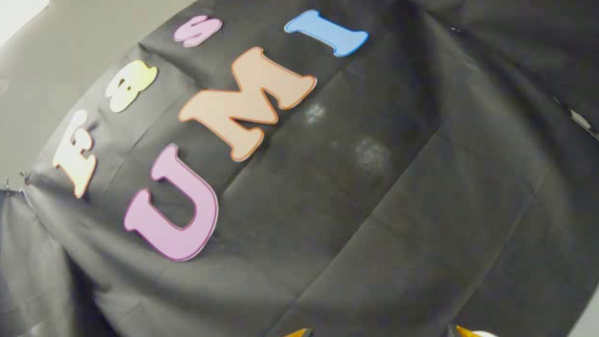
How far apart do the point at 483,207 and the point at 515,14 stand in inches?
29.16

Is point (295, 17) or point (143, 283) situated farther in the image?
point (295, 17)

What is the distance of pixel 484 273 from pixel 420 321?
0.697ft

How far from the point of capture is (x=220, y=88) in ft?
2.994

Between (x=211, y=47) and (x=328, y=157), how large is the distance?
63.6cm

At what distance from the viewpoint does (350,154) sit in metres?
0.792

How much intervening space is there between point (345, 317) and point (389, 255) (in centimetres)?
20.1

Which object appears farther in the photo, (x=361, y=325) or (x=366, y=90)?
(x=366, y=90)

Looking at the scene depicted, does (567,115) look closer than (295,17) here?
Yes

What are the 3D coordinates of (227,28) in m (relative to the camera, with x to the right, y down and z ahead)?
(-0.299, -0.589, 1.033)

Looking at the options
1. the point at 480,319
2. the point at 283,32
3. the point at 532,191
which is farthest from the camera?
the point at 283,32

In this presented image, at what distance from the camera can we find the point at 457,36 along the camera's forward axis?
926 mm

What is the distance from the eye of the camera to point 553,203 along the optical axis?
2.130 feet

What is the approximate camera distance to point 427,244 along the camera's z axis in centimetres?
67.8

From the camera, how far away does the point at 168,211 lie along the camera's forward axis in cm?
82.6

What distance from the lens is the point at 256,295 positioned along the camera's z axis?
0.705 m

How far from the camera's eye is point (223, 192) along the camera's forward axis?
804 millimetres

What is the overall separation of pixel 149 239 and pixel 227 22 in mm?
880

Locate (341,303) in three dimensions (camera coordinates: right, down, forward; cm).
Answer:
(8.4, 35.4, 65.8)

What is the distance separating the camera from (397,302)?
2.089 feet

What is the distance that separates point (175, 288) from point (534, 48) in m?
1.369

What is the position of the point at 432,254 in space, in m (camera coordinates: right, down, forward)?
(0.309, 0.232, 0.667)

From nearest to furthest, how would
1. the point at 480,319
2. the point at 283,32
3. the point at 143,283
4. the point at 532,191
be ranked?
the point at 480,319 → the point at 532,191 → the point at 143,283 → the point at 283,32
